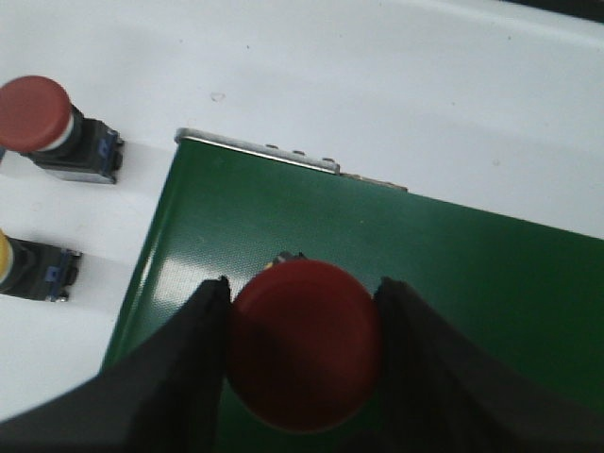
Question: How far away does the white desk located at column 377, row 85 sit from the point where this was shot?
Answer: 31.9 cm or so.

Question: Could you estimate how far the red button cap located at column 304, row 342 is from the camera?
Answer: 10.8 cm from the camera.

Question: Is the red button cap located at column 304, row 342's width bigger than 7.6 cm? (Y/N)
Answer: N

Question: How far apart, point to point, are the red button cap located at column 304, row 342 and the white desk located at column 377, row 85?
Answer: Roughly 24.5 cm in a straight line.

